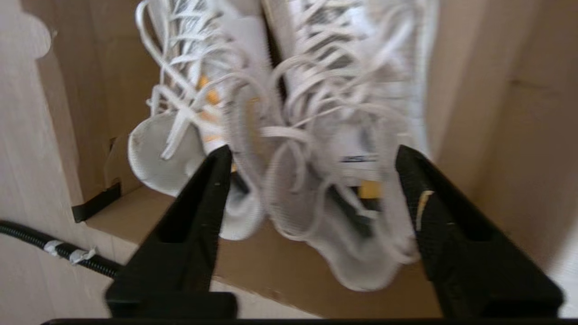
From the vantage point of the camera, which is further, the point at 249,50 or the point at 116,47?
the point at 116,47

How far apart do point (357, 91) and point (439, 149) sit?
0.08m

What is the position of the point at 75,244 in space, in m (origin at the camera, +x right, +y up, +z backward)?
(-0.283, -0.107, -0.378)

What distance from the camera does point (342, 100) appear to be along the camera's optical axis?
177 millimetres

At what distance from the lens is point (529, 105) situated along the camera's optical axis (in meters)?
0.18

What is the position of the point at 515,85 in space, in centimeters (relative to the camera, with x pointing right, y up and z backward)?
(14.1, 4.9, -17.9)

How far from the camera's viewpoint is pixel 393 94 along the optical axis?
176 millimetres

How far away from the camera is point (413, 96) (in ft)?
0.60

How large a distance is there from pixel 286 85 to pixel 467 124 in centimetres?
12.6

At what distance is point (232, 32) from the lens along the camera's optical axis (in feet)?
0.59

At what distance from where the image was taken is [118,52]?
0.25 metres

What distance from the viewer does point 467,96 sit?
18.7cm

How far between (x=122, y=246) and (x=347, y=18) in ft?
1.20

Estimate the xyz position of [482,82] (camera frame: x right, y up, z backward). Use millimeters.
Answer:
(122, 51, -182)

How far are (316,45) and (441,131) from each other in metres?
0.10

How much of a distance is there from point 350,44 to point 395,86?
3.8cm

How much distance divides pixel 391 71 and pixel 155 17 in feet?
0.61

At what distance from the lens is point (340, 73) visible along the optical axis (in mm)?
176

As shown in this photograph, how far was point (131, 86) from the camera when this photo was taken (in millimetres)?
262

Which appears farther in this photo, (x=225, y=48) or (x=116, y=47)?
(x=116, y=47)
